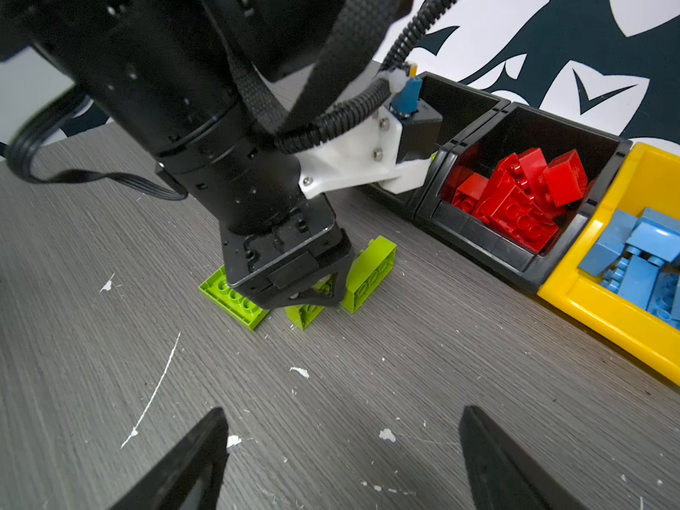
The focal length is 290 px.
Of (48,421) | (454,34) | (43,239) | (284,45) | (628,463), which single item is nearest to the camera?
(284,45)

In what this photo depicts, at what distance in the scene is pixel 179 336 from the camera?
245 millimetres

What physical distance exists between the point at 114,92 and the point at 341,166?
0.100 metres

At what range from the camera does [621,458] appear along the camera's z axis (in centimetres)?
18.4

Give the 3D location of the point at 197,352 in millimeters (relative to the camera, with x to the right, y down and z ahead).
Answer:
(-116, 75, 235)

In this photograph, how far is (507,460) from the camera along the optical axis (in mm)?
72

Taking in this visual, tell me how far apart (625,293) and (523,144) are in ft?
0.623

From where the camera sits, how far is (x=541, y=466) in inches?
2.55

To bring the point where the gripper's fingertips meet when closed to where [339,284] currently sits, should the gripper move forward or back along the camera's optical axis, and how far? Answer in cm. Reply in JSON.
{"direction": "forward", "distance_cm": 11.4}

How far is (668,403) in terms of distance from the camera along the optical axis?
20.4 centimetres

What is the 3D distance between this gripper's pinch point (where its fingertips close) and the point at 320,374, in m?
0.134

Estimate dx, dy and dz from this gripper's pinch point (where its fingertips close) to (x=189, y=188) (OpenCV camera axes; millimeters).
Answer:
(-72, -81, 43)

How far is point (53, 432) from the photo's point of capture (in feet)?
0.666

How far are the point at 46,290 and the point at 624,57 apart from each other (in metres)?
0.757

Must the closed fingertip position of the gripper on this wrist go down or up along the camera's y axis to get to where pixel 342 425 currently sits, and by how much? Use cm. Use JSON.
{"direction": "down", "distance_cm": 6.1}

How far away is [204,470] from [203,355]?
17.5 centimetres

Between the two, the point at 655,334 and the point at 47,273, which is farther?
the point at 47,273

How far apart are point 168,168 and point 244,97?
4.7cm

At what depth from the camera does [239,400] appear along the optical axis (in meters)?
0.212

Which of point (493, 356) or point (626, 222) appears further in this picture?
point (626, 222)

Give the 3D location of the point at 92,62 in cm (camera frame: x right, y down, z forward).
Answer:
(-7.9, -5.8, 9.4)

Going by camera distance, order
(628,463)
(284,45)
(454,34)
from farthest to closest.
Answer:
(454,34) > (628,463) > (284,45)

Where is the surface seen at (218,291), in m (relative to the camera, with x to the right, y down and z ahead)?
(-0.110, 0.031, 0.262)

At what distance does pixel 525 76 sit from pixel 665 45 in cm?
16.6

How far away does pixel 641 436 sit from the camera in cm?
19.1

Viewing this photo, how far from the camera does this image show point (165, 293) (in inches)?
10.70

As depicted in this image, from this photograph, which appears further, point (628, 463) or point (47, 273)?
point (47, 273)
